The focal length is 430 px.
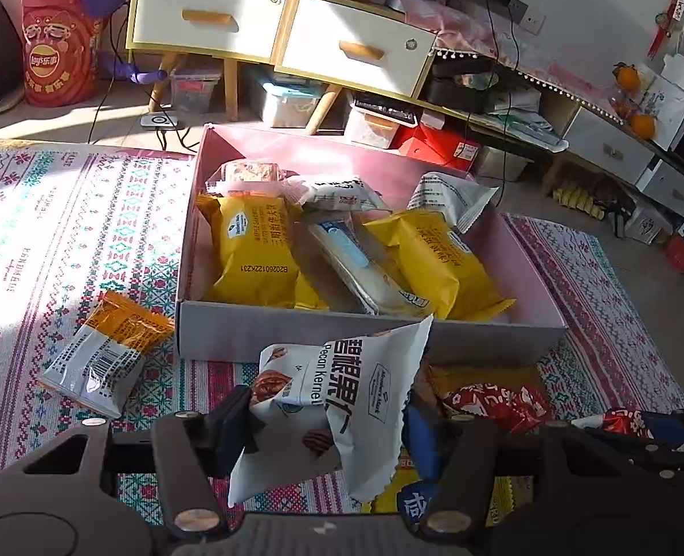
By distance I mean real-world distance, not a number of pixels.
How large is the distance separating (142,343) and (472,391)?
17.9 centimetres

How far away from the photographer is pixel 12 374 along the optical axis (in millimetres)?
171

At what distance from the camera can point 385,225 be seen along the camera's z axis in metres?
0.299

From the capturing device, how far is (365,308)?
0.842ft

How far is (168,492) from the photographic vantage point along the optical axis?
0.212 feet

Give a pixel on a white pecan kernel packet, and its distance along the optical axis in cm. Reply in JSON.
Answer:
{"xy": [332, 405], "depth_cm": 12.8}

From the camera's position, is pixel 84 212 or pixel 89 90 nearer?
pixel 84 212

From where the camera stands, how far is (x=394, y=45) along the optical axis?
38.27 inches

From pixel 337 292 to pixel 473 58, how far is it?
1.011m

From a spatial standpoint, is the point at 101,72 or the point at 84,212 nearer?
the point at 84,212

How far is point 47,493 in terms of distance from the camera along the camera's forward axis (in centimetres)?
5.4

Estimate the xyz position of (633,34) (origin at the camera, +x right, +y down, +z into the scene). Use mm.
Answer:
(1144, -963, 1177)

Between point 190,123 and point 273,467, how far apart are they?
107.9 centimetres

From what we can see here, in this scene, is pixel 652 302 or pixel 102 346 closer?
pixel 102 346

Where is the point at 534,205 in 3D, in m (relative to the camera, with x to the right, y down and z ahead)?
(0.649, -0.248, 1.332)

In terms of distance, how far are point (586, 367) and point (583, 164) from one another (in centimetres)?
126.4

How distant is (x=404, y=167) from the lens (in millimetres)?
381

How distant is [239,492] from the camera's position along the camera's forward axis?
0.421 ft

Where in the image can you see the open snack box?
[372, 327]
